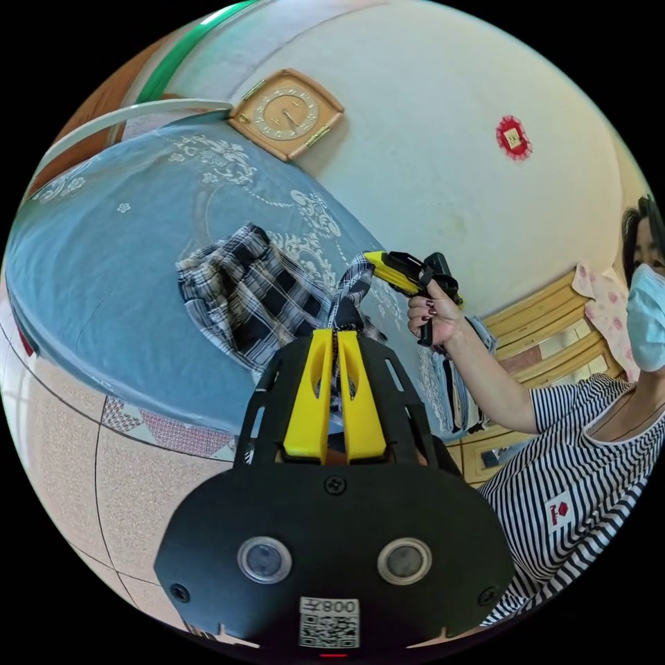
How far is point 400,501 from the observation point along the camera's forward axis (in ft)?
0.14

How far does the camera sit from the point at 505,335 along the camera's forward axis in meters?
1.41

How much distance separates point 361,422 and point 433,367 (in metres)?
1.02

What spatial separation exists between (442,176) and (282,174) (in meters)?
0.81

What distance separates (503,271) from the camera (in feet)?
3.80

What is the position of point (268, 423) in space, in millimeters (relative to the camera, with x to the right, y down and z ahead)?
(-26, 33, 69)

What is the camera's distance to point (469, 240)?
1.01m

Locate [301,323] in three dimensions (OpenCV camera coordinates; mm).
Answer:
(-63, -27, 350)

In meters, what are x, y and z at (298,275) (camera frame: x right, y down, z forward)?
(-0.077, -0.129, 0.382)

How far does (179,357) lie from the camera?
188 mm

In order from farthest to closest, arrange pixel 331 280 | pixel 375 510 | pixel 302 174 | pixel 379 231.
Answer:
1. pixel 379 231
2. pixel 302 174
3. pixel 331 280
4. pixel 375 510

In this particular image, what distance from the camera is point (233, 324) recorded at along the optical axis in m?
0.24

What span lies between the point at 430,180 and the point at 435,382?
105.1 cm

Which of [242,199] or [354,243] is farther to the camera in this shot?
[354,243]

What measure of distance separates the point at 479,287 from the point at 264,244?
5.494 feet

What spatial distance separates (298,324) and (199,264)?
0.19 metres

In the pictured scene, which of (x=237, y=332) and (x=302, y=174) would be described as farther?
(x=302, y=174)

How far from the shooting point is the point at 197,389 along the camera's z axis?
0.20 m

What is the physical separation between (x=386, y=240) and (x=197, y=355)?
1180 millimetres

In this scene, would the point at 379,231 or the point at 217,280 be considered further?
the point at 379,231

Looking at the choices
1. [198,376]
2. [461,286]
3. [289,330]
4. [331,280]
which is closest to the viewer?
[198,376]

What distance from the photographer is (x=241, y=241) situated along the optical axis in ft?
0.88

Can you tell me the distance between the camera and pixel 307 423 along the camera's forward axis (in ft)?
0.23
